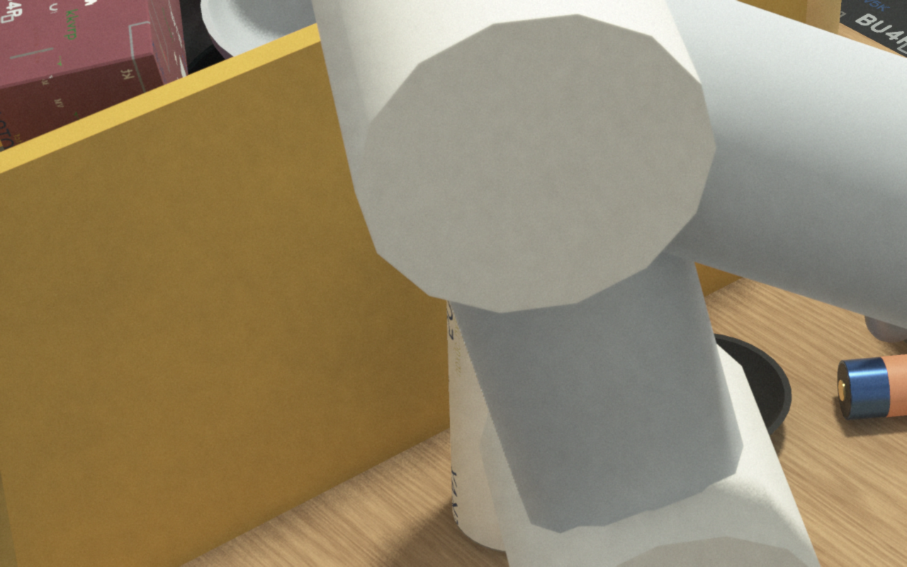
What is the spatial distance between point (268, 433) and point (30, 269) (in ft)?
0.515

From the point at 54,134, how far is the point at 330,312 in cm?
16.4

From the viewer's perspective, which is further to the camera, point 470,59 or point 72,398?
point 72,398

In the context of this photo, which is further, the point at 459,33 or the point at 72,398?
the point at 72,398

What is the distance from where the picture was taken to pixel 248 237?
93.8 cm

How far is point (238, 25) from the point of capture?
1.053m

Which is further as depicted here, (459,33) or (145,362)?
(145,362)

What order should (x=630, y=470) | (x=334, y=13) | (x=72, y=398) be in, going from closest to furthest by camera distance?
1. (x=334, y=13)
2. (x=630, y=470)
3. (x=72, y=398)

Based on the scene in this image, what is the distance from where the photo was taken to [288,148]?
36.51 inches

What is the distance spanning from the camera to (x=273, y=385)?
0.989 metres

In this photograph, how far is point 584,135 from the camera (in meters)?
0.653

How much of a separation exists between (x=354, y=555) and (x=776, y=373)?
0.658 feet

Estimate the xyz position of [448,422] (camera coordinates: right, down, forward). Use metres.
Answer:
(-0.002, 0.060, 1.069)

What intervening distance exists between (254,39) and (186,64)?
0.160 ft

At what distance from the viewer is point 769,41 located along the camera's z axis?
68.4 cm

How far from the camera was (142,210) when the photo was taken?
898mm

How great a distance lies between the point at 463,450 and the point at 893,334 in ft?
0.691

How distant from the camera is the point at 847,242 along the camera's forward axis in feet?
2.252

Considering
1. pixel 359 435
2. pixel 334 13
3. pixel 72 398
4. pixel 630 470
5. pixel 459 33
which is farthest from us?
pixel 359 435

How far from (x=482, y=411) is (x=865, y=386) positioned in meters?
0.187

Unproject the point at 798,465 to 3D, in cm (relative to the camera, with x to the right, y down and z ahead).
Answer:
(14.5, 7.7, 104.9)

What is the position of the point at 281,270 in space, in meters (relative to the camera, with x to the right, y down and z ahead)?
(-0.066, -0.005, 0.959)

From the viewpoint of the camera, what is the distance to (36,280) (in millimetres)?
884
